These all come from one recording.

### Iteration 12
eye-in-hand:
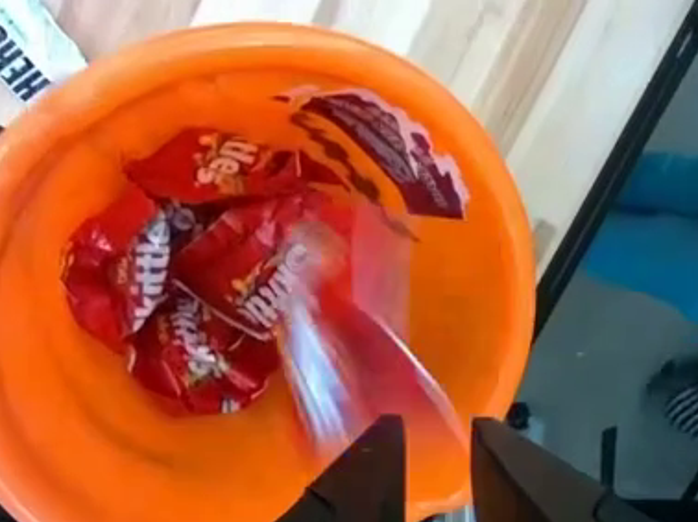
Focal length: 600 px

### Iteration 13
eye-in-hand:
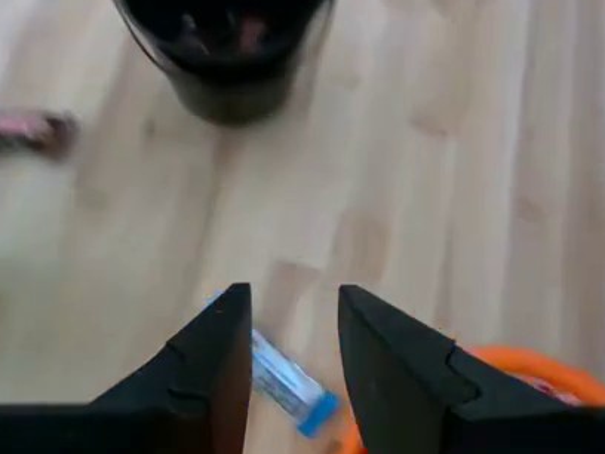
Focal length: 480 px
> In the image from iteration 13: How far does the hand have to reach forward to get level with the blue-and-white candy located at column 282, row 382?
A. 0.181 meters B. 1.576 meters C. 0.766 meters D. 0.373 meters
A.

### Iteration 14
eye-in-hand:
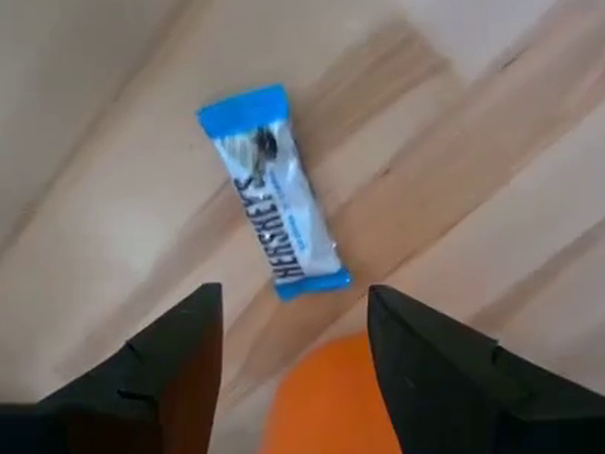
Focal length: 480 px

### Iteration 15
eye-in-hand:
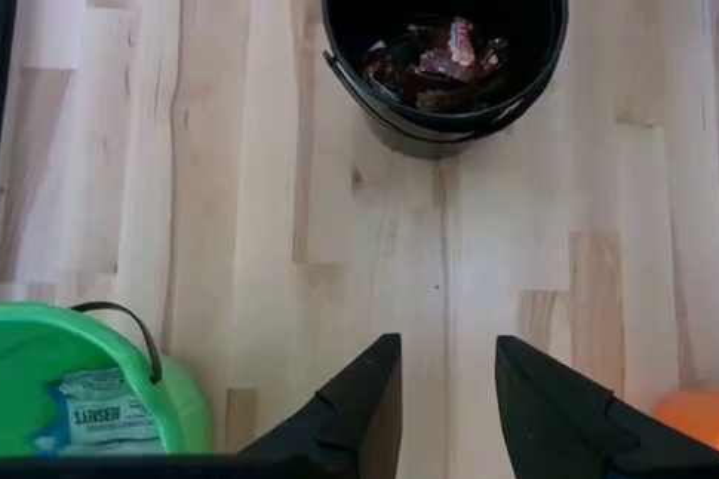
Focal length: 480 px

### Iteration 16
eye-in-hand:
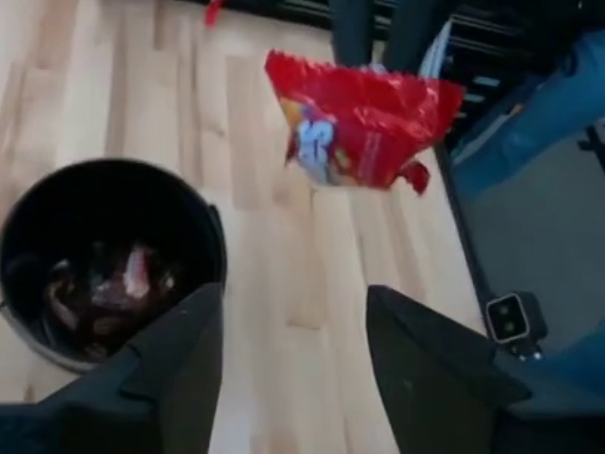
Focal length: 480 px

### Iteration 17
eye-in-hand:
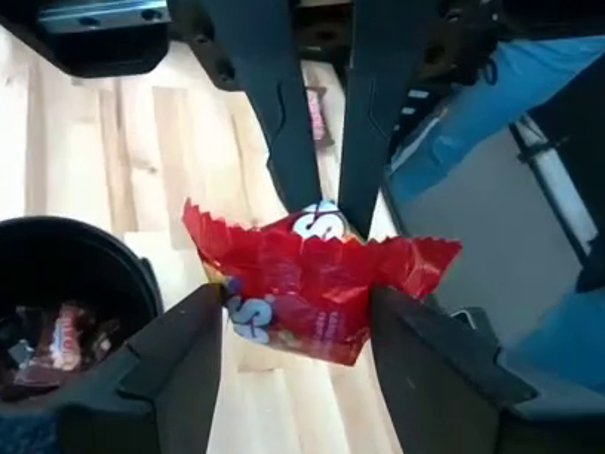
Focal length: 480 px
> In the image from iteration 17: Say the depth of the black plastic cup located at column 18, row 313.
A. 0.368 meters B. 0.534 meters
A.
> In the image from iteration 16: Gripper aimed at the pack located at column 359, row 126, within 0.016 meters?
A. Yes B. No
B.
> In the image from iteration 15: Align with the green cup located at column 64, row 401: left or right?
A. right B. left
B.
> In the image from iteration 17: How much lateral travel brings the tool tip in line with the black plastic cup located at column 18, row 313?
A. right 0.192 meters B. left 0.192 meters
B.
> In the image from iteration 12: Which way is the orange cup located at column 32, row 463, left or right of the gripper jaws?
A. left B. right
A.
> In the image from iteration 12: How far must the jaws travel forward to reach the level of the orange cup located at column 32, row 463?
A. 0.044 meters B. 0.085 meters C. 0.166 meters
A.
